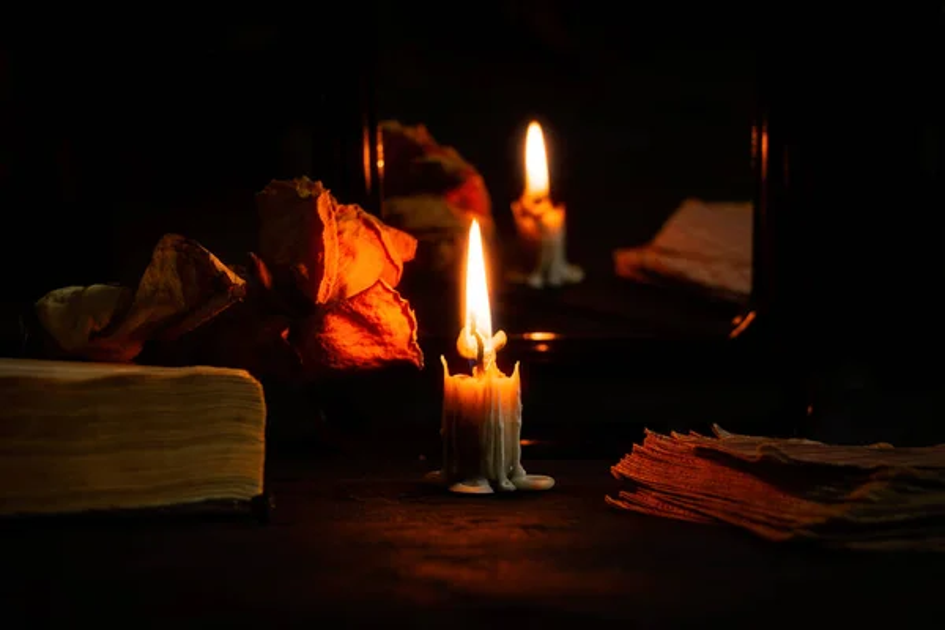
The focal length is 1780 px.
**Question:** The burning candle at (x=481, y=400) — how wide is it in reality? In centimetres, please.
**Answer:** About 2.1 cm

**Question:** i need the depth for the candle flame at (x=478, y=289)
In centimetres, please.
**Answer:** About 48.6 cm

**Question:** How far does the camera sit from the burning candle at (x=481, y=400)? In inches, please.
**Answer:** About 19.0 in

